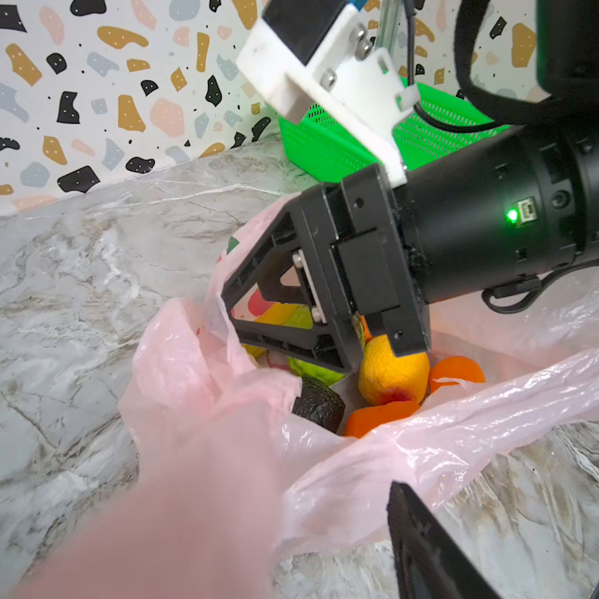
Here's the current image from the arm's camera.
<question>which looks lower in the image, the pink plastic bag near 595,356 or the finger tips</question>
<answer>the finger tips</answer>
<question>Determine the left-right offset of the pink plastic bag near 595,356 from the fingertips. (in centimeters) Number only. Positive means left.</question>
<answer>-14.9</answer>
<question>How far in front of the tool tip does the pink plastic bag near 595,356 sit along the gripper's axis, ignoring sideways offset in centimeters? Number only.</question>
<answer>7.8</answer>
